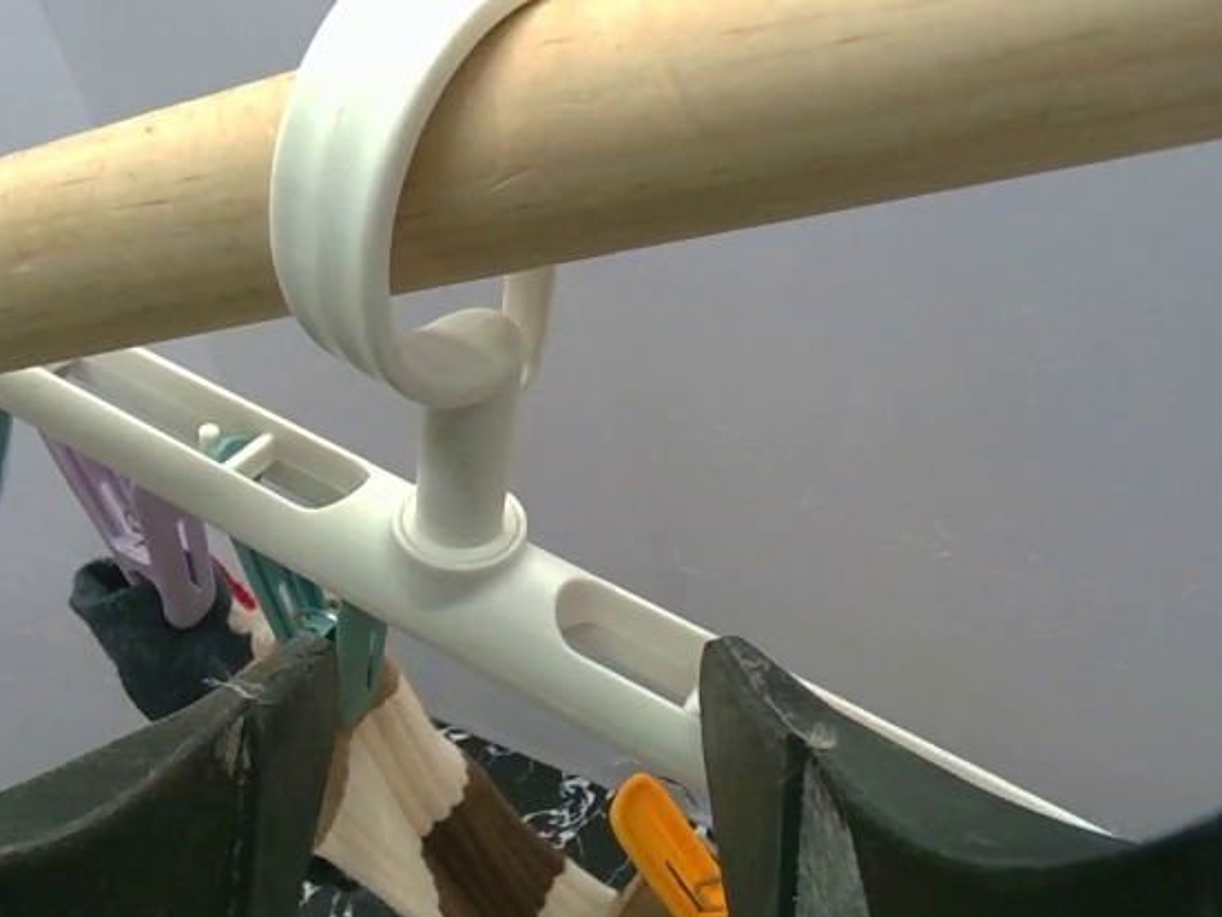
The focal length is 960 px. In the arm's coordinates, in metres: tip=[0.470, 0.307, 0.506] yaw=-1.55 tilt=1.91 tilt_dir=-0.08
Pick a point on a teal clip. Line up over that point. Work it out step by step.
Teal clip: pixel (297, 608)
Spot straight below the gripper: (513, 655)
Gap right in the image ≈ -0.047 m
Gap up in the image ≈ 0.038 m
Image right, in the arm's axes = (cos(yaw), sin(yaw)) = (cos(-1.55), sin(-1.55)) = (0.021, -1.000)
Image up, in the arm's axes = (-sin(yaw), cos(yaw)) = (1.000, 0.021)
Move = gap right · image right + gap up · image up = -0.047 · (0.021, -1.000) + 0.038 · (1.000, 0.021) = (0.037, 0.048) m
New position = tip + move = (0.470, 0.307) + (0.037, 0.048) = (0.507, 0.355) m
Distance to move = √(0.037² + 0.048²) = 0.061 m
Lined up before the move (within 0.02 m)? 0.061 ≥ 0.02, so no
